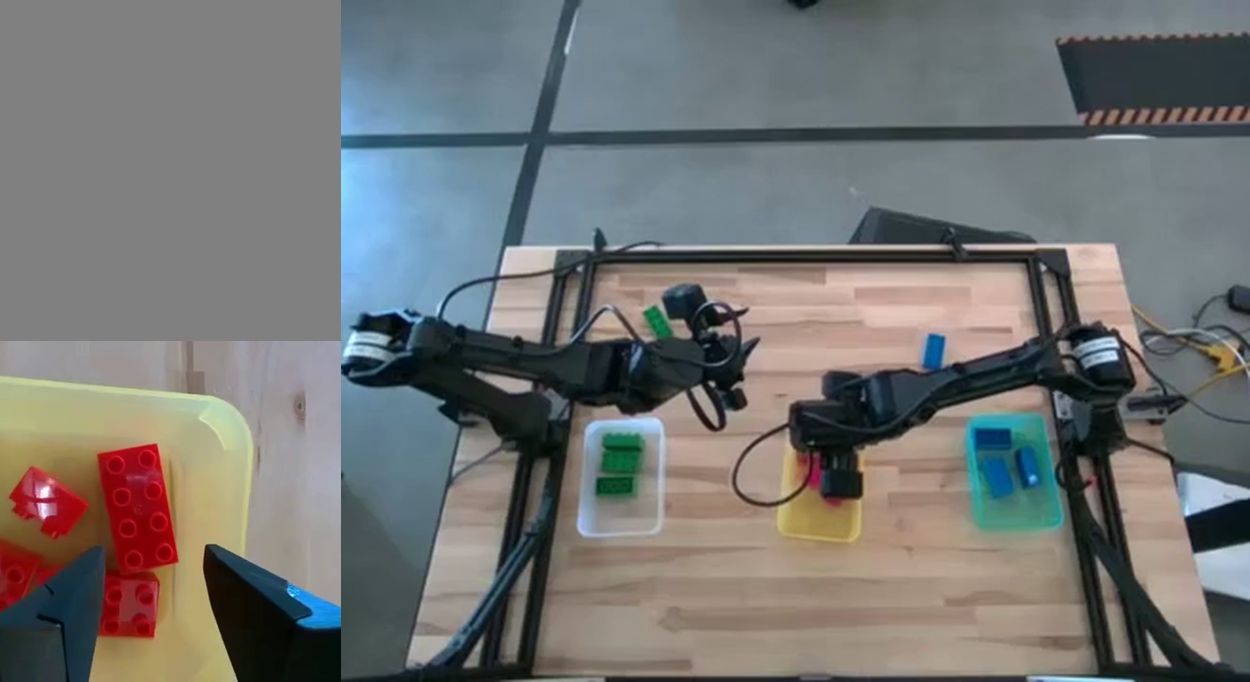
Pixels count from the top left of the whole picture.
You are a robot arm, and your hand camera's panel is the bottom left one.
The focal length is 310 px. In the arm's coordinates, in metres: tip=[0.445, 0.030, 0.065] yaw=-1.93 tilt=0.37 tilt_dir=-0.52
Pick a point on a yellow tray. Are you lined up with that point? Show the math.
Yellow tray: at (229, 421)
Spot straight below the gripper: (148, 547)
Error right in the picture ≈ 0.026 m
Error up in the picture ≈ 0.053 m
Picture right, in the arm's axes = (cos(yaw), sin(yaw)) = (cos(-1.93), sin(-1.93)) = (-0.352, -0.936)
Picture up, in the arm's axes = (-sin(yaw), cos(yaw)) = (0.936, -0.352)
Move = error right · picture right + error up · picture up = 0.026 · (-0.352, -0.936) + 0.053 · (0.936, -0.352) = (0.040, -0.043) m
Target = tip + move = (0.445, 0.030) + (0.040, -0.043) = (0.485, -0.013) m
Distance to move = √(0.040² + (-0.043)²) = 0.059 m
Lined up (within 0.02 m)? 0.059 ≥ 0.02, so no
